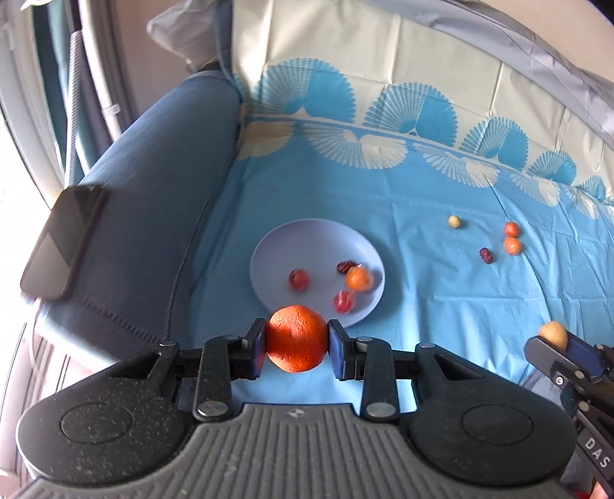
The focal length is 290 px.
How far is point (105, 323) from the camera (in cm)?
22.4
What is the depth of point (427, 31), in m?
0.480
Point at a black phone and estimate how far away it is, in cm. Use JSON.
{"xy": [54, 265], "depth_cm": 21.2}
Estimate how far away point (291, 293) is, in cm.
39.9
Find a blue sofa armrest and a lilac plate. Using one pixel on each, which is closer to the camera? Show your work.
Blue sofa armrest: pixel (165, 170), depth: about 36.2 cm
Lilac plate: pixel (312, 245), depth: about 45.4 cm
Compare the depths: 36.2 < 45.4
Answer: blue sofa armrest
